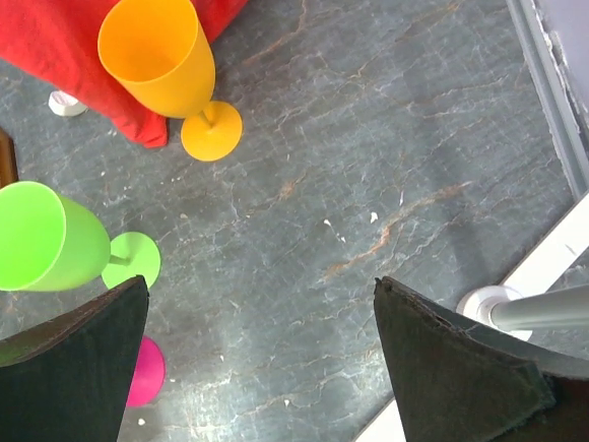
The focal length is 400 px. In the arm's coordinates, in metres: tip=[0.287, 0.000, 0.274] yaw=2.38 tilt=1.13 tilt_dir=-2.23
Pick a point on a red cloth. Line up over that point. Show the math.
Red cloth: at (46, 38)
Where the gripper would land: (316, 318)
Gap right in the picture ≈ -0.187 m
Gap up in the picture ≈ 0.209 m
Picture right, in the arm's axes = (cos(yaw), sin(yaw)) = (cos(2.38), sin(2.38)) = (-0.724, 0.690)
Picture up, in the arm's axes = (-sin(yaw), cos(yaw)) = (-0.690, -0.724)
Move = gap right * picture right + gap up * picture up = -0.187 * (-0.724, 0.690) + 0.209 * (-0.690, -0.724) = (-0.009, -0.280) m
Goal = tip + move = (0.287, 0.000) + (-0.009, -0.280) = (0.278, -0.280) m
Distance to move = sqrt((-0.009)^2 + (-0.280)^2) = 0.280 m
Lined up before the move (within 0.02 m)? 0.280 >= 0.02, so no
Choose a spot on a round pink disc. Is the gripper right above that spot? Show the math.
Round pink disc: at (147, 381)
Where the gripper would land: (316, 318)
Gap right in the picture ≈ -0.180 m
Gap up in the picture ≈ -0.064 m
Picture right, in the arm's axes = (cos(yaw), sin(yaw)) = (cos(2.38), sin(2.38)) = (-0.724, 0.690)
Picture up, in the arm's axes = (-sin(yaw), cos(yaw)) = (-0.690, -0.724)
Move = gap right * picture right + gap up * picture up = -0.180 * (-0.724, 0.690) + (-0.064) * (-0.690, -0.724) = (0.174, -0.078) m
Goal = tip + move = (0.287, 0.000) + (0.174, -0.078) = (0.461, -0.078) m
Distance to move = sqrt(0.174^2 + (-0.078)^2) = 0.191 m
Lined up (within 0.02 m)? 0.191 >= 0.02, so no
